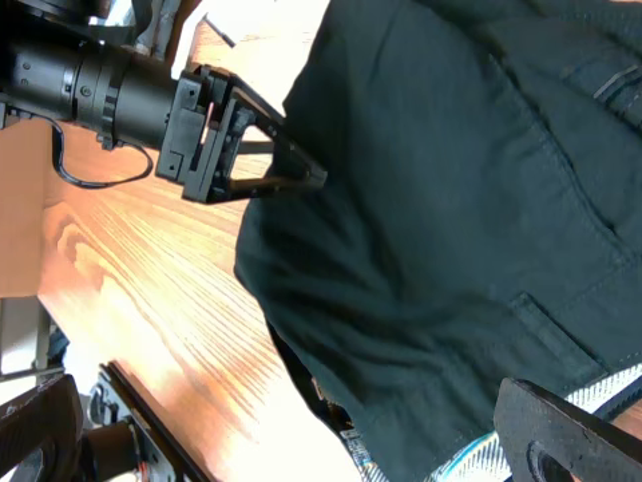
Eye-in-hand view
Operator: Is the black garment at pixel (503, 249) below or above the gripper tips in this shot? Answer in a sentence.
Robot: In the shot, the black garment at pixel (503, 249) is above the gripper tips.
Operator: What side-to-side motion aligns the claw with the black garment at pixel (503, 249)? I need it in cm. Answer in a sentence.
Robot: Measured left/right from the fingertips, the black garment at pixel (503, 249) sits 10.5 cm right.
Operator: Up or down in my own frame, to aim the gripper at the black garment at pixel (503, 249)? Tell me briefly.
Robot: It's down in the gripper's frame.
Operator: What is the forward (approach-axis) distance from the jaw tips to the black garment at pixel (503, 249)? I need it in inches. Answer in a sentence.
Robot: The forward offset of the black garment at pixel (503, 249) from the gripper's fingertips along the gripper's pointing direction is 5.1 in.
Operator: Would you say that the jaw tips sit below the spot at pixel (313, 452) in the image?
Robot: No.
